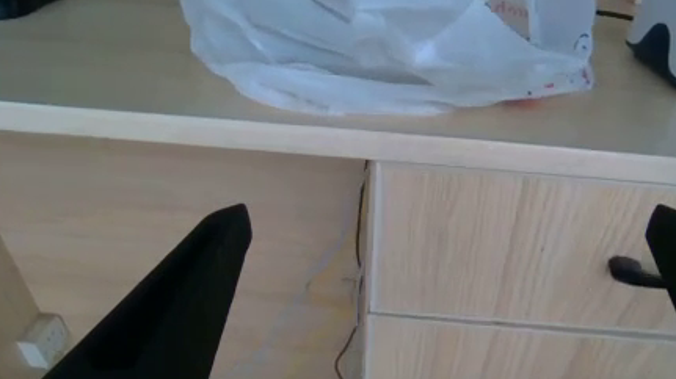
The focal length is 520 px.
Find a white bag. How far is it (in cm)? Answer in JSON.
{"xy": [449, 54], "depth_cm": 24.1}
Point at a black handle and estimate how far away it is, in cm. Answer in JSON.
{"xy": [626, 270], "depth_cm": 33.9}
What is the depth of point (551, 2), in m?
0.36
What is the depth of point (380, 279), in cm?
36.6
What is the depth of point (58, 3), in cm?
44.8
